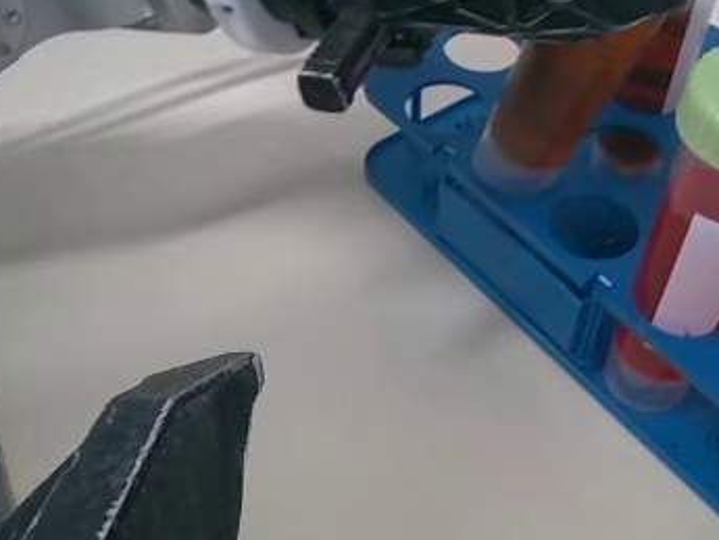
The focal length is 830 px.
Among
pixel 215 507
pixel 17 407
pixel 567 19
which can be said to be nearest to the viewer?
pixel 215 507

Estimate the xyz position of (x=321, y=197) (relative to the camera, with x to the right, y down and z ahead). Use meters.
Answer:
(-0.013, -0.027, 0.314)

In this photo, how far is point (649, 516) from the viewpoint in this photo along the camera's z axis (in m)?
0.23

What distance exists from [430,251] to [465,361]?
4.8 centimetres

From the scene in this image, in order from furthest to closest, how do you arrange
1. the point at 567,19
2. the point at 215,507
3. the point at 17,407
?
the point at 17,407 → the point at 567,19 → the point at 215,507

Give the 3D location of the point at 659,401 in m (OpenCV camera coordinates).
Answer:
(0.092, 0.040, 0.240)

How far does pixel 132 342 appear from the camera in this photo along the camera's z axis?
27.6 cm

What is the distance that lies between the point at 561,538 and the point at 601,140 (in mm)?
127

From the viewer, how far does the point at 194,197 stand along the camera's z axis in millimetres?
316

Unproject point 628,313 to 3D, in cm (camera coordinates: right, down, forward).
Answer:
(7.5, 1.2, 22.1)

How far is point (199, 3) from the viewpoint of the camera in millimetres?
240

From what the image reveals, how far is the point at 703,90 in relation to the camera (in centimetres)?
16.4

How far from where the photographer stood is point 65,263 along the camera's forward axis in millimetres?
298

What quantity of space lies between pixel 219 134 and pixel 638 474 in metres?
0.21

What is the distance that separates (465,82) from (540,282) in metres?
0.08

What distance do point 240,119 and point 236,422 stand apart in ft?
0.86

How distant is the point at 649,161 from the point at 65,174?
21.5 cm

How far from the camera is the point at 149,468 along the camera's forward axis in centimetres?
7.1

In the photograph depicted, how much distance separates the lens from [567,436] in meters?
0.25

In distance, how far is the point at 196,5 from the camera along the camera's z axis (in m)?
0.24

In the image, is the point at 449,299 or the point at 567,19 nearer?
the point at 567,19

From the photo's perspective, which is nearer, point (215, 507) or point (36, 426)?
point (215, 507)

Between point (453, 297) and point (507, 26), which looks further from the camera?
point (453, 297)
